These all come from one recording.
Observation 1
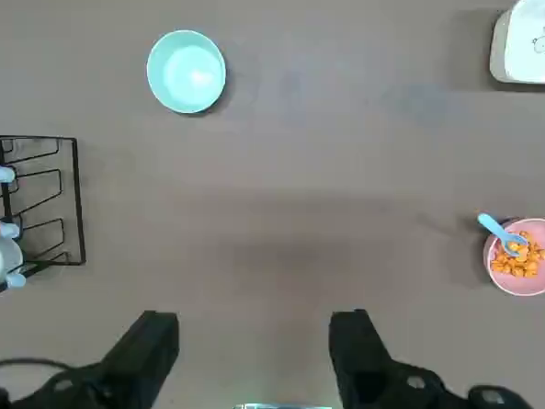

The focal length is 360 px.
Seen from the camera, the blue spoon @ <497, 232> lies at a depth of 21.6 in.
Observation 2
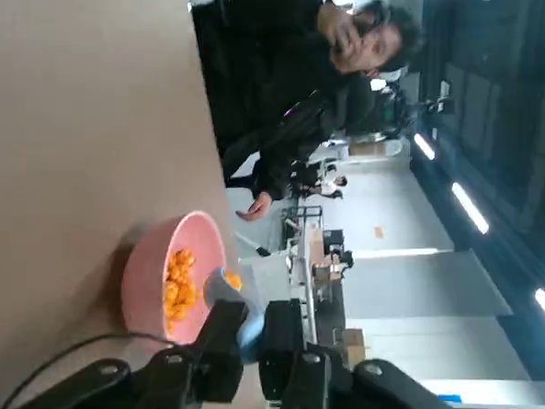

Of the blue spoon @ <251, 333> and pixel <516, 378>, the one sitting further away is pixel <516, 378>.
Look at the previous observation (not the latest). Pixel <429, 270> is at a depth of 25.2 in.
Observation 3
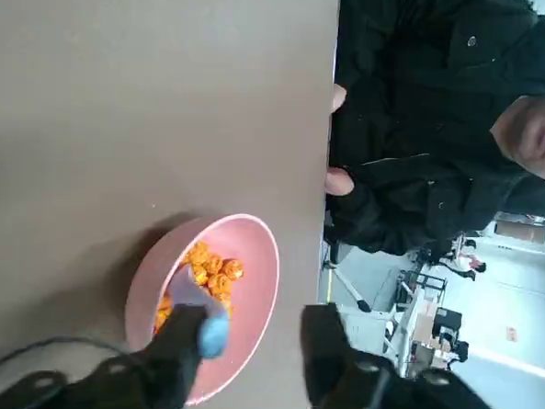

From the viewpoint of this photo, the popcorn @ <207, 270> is 11.2 in away.
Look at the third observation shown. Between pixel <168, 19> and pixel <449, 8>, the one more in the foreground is pixel <168, 19>.
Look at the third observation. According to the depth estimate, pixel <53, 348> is 8.2 in from the camera.
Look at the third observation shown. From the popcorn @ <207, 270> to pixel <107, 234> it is 3.4 in.
